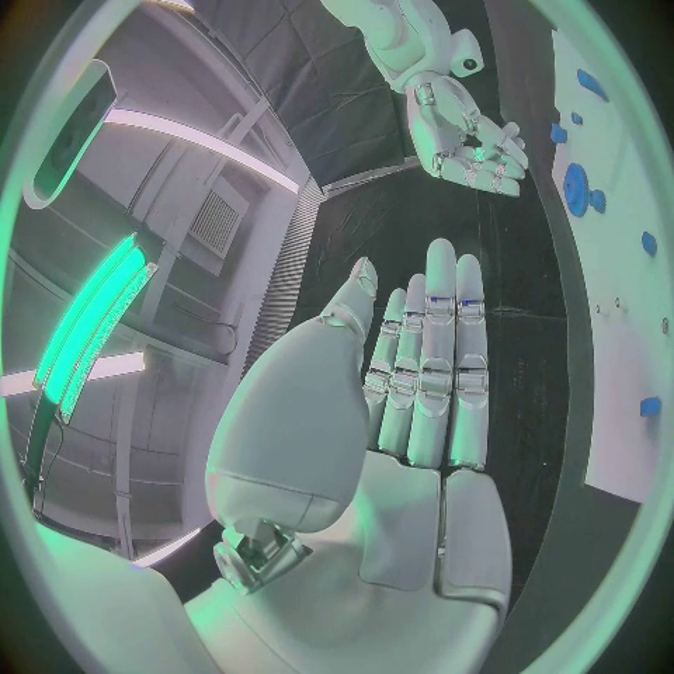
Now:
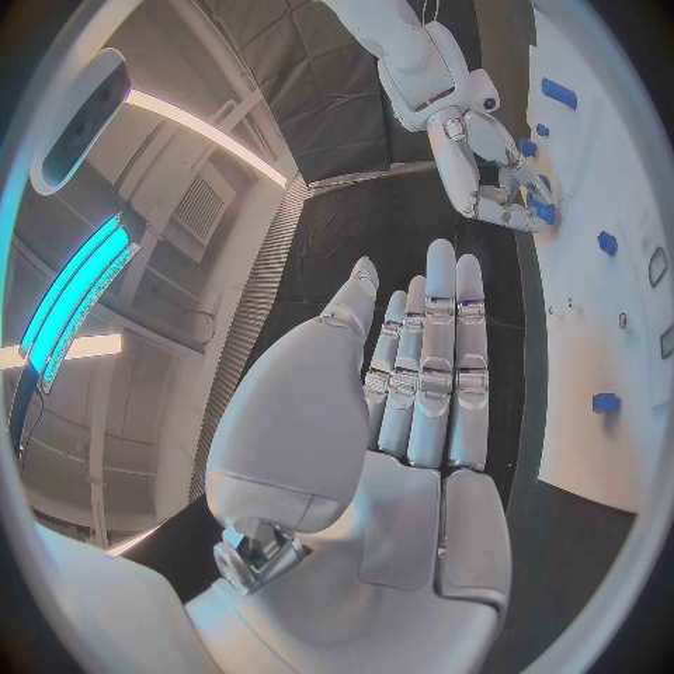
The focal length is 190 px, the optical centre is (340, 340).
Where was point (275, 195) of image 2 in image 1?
[289, 202]
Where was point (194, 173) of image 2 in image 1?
[207, 189]
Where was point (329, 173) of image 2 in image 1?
[342, 174]
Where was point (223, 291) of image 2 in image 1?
[244, 302]
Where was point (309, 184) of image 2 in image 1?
[323, 187]
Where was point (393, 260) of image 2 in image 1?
[416, 257]
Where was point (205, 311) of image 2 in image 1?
[227, 322]
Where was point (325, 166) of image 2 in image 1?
[337, 167]
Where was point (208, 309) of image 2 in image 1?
[229, 320]
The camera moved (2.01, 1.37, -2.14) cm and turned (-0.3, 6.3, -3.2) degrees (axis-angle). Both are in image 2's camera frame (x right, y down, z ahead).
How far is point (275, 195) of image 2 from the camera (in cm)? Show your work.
In image 1: (289, 202)
Lens distortion: too large to triangulate
Depth by eye ≈ 173.5 cm
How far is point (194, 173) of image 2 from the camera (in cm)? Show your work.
In image 1: (207, 189)
Lens distortion: too large to triangulate
Depth by eye ≈ 129.1 cm
